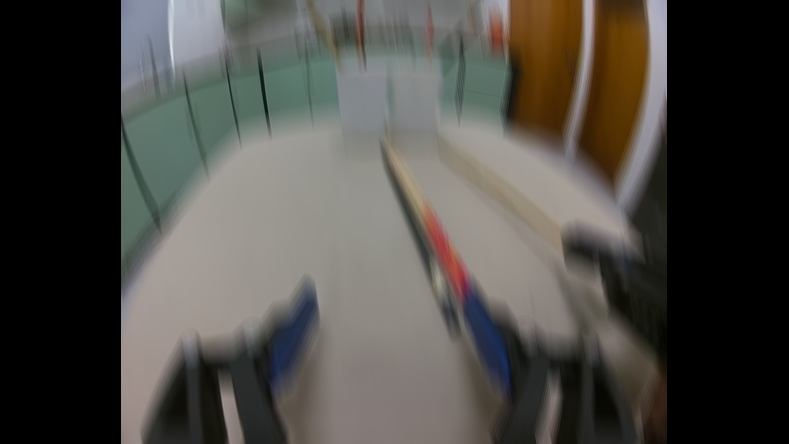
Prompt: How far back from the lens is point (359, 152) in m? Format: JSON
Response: {"value_m": 0.31}

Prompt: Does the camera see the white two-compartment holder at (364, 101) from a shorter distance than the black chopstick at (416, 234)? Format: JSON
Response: {"value": false}

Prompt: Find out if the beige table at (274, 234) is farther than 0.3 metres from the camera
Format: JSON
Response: {"value": false}

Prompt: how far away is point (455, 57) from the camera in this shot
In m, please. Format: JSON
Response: {"value_m": 1.38}

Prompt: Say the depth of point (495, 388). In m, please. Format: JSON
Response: {"value_m": 0.09}

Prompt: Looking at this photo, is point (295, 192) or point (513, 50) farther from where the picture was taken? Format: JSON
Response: {"value": "point (513, 50)"}

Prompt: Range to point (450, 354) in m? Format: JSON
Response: {"value_m": 0.11}

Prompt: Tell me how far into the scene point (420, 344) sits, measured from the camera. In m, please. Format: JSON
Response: {"value_m": 0.12}

